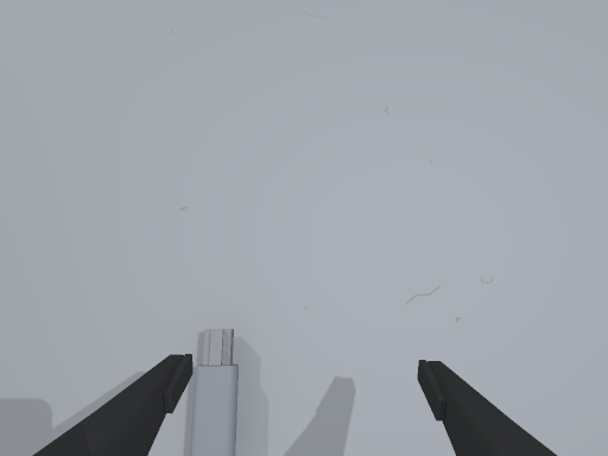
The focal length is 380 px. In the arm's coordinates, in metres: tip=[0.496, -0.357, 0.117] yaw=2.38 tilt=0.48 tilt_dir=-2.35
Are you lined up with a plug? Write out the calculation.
Plug: pixel (215, 397)
Where the gripper would land: (303, 355)
Error right in the image ≈ -0.036 m
Error up in the image ≈ -0.016 m
Image right, in the arm's axes = (cos(yaw), sin(yaw)) = (cos(2.38), sin(2.38)) = (-0.724, 0.690)
Image up, in the arm's axes = (-sin(yaw), cos(yaw)) = (-0.690, -0.724)
Move = error right · image right + error up · image up = -0.036 · (-0.724, 0.690) + (-0.016) · (-0.690, -0.724) = (0.037, -0.013) m
Goal = tip + move = (0.496, -0.357) + (0.037, -0.013) = (0.533, -0.370) m
Distance to move = √(0.037² + (-0.013)²) = 0.039 m
Lined up (within 0.02 m)? 0.039 ≥ 0.02, so no
